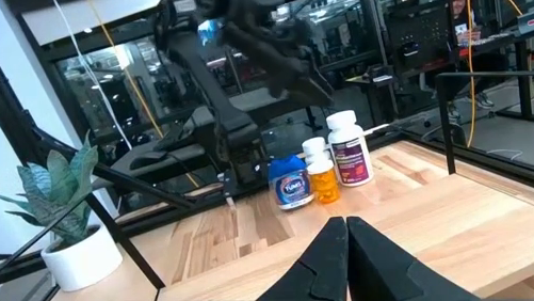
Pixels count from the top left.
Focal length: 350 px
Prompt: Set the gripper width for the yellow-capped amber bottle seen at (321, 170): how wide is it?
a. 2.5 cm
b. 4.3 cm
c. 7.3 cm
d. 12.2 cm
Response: b

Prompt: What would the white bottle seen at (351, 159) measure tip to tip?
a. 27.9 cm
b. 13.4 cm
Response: b

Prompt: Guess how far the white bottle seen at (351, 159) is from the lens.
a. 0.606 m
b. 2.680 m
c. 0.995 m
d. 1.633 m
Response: a

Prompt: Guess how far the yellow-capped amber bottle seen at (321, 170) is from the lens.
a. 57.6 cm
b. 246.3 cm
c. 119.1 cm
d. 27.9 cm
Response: a

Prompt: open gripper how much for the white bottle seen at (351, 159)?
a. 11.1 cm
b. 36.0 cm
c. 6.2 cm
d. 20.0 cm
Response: c

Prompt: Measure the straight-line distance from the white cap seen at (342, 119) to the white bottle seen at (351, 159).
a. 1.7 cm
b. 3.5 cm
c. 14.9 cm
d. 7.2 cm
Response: d

